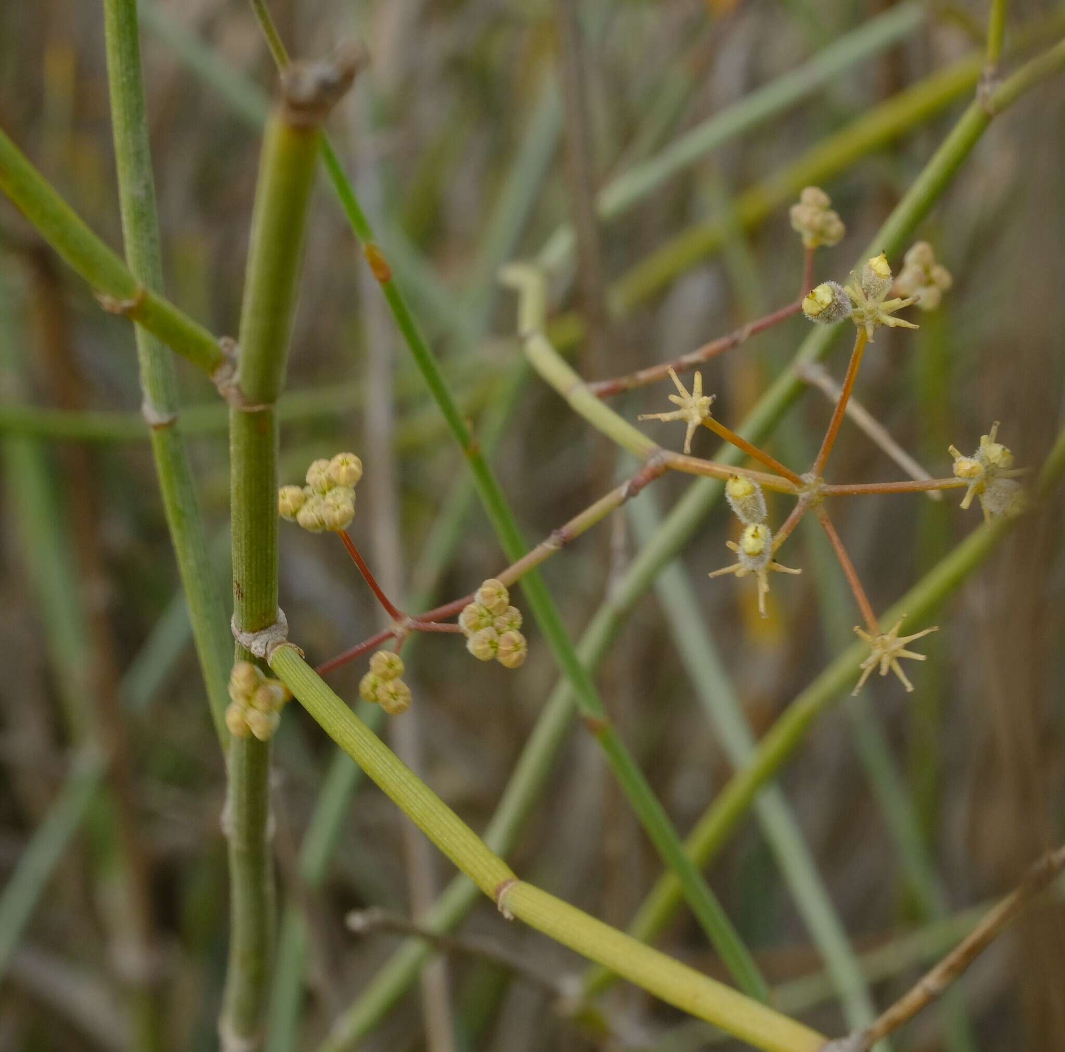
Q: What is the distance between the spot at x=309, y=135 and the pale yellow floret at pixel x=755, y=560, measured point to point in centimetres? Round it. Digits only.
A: 6
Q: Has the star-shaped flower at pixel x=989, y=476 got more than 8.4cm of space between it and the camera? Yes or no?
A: yes
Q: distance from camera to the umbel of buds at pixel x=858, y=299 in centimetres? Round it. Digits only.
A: 16
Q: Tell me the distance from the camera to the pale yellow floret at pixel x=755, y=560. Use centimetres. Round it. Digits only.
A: 16
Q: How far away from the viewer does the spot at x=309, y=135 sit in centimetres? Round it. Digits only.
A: 12
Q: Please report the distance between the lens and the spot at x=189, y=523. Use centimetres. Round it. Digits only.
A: 18
